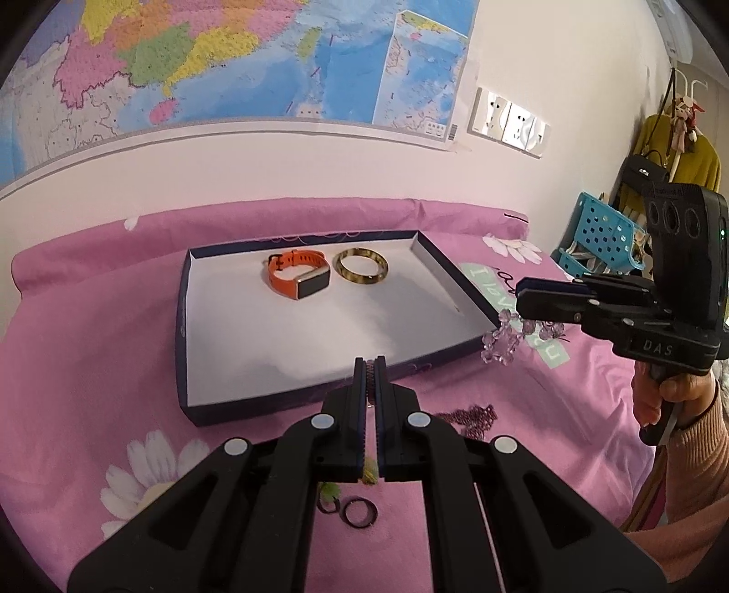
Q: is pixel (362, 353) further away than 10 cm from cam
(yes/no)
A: Yes.
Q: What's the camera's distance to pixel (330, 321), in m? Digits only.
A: 0.263
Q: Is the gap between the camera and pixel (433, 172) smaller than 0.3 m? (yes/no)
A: No.
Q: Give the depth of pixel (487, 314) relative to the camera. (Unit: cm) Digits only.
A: 28.7
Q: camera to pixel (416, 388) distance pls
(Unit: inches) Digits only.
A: 8.9
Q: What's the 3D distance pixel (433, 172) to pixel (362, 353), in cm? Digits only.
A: 34.2
